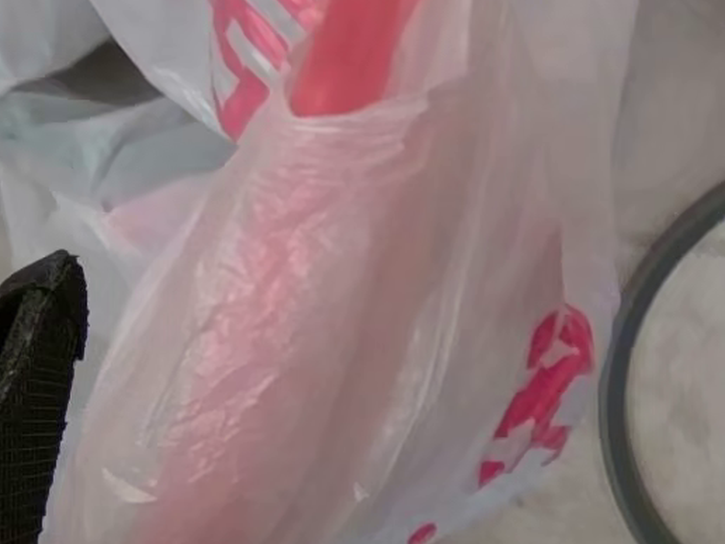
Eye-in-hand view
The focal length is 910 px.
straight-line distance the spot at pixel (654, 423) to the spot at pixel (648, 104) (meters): 0.157
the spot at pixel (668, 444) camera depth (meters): 0.451
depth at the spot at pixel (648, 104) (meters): 0.433
